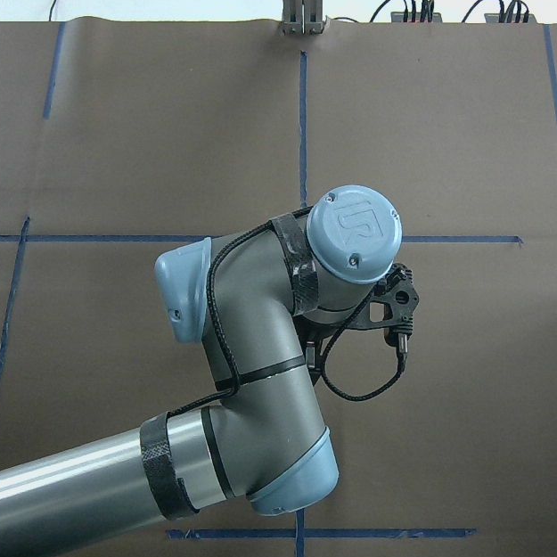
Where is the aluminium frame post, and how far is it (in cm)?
(301, 12), 98.8 cm
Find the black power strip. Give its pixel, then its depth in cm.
(515, 13), 112.8 cm
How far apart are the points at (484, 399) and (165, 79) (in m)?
0.69
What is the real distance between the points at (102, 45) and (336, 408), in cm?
70.9
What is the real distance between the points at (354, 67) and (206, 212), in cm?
35.3
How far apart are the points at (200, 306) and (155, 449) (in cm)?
11.2
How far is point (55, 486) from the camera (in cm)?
45.4
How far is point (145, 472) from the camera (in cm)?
45.7
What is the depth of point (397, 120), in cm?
97.5
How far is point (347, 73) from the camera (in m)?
1.00
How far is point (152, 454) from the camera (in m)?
0.46
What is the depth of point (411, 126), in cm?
97.4
